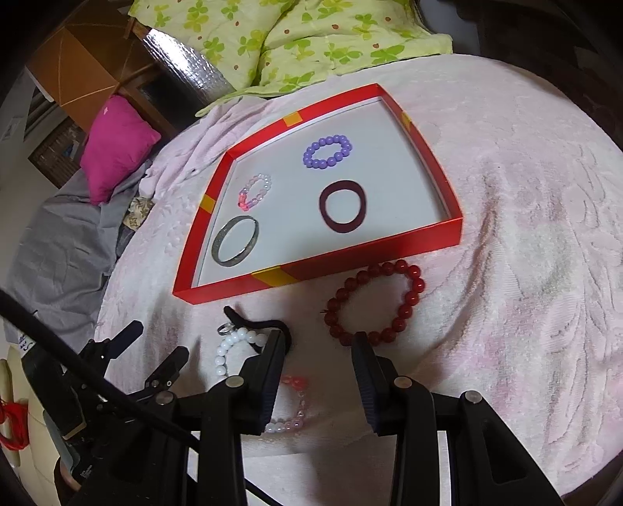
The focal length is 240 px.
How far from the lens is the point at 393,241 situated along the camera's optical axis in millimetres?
140

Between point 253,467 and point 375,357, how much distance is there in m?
0.141

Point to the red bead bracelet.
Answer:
(375, 302)

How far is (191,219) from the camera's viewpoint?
0.352 metres

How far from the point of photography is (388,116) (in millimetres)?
236

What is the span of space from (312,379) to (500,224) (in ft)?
0.546

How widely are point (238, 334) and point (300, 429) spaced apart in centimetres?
8.7

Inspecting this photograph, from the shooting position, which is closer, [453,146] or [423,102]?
[453,146]

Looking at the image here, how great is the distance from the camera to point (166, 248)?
0.342 metres

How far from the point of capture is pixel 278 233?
21.9 cm

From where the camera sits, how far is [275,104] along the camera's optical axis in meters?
0.478

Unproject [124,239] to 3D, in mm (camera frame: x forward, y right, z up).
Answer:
(559, -591, 108)

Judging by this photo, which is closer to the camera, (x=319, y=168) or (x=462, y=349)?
(x=462, y=349)

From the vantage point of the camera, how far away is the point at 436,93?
0.786ft

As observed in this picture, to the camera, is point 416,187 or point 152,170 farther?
point 152,170

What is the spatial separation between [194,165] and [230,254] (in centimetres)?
43.2

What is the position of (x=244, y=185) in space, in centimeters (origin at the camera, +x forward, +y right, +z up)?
(29.7, -9.6, 11.9)

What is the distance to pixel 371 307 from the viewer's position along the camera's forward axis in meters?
0.152
